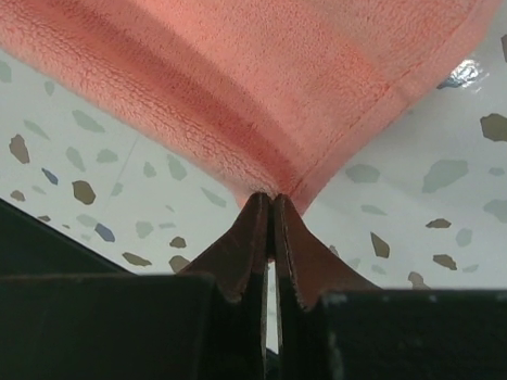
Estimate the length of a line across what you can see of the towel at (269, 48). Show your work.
Actual size ≈ 15.3 cm
Edges: (4, 48), (471, 48)
Size in pixels = 471 − 4 = 467 px
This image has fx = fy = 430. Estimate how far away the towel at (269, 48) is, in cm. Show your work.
Depth = focal length × actual size ÷ size in pixels = 430 × 15.3 ÷ 467 = 14.1 cm
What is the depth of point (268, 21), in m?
0.150
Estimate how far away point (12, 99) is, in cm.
20.9
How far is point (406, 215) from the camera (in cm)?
19.2
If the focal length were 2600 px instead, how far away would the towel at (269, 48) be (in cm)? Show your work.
Depth = focal length × actual size ÷ size in pixels = 2600 × 15.3 ÷ 467 = 85.2 cm
